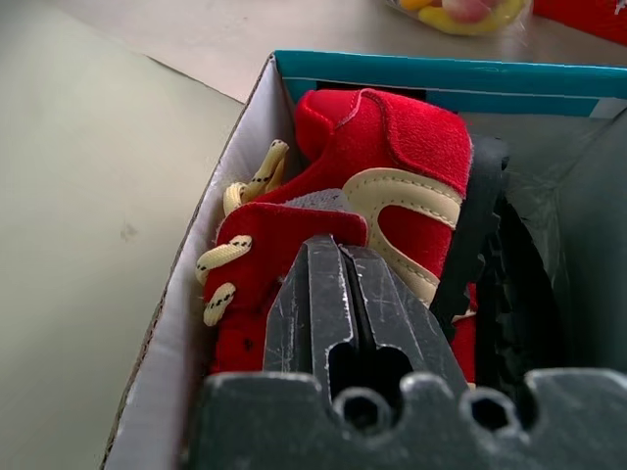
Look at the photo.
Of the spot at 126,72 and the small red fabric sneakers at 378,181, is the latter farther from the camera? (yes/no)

no

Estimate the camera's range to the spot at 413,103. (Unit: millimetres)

The spot at 413,103 sits about 111 millimetres away.

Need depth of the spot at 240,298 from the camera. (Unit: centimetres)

Close to 11.4 centimetres.

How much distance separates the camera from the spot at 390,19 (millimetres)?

The spot at 390,19 sits about 291 millimetres away.

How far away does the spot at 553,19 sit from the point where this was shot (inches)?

The depth is 10.5 inches.

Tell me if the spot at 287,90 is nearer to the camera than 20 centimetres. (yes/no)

yes

